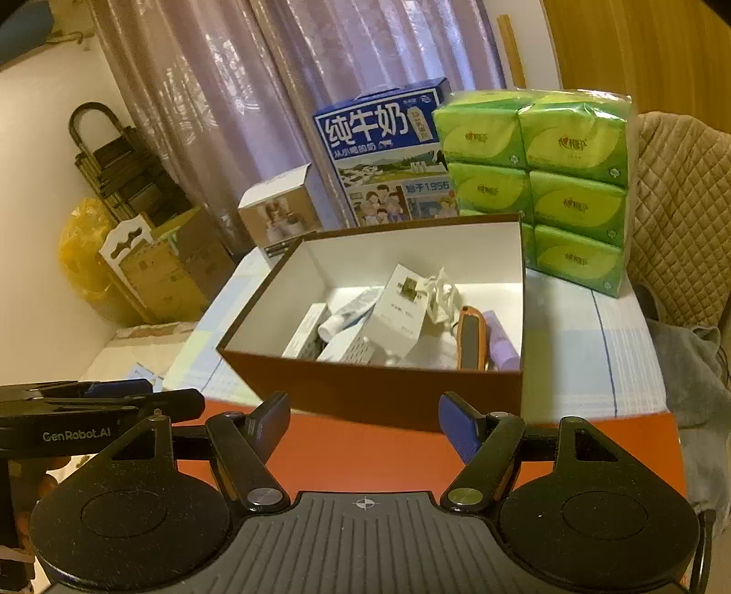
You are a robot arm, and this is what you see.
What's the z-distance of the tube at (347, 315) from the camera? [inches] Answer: I'd say 19.4 inches.
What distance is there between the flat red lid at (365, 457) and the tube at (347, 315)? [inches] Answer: My estimate is 8.2 inches.
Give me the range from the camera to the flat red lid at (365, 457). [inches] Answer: I'd estimate 14.3 inches.
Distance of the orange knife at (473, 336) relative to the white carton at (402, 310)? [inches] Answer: Somewhere around 3.5 inches.
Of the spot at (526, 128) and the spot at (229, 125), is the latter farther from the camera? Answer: yes
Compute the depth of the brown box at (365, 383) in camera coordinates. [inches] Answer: Maybe 12.5 inches.
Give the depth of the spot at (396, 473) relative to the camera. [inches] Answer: About 13.2 inches.
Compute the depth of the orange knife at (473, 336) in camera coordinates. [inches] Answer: Approximately 14.9 inches.
